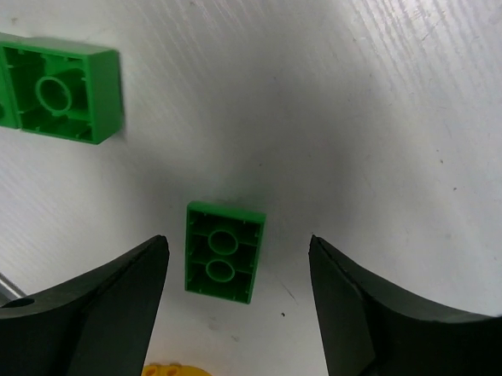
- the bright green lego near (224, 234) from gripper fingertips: 0.8 centimeters
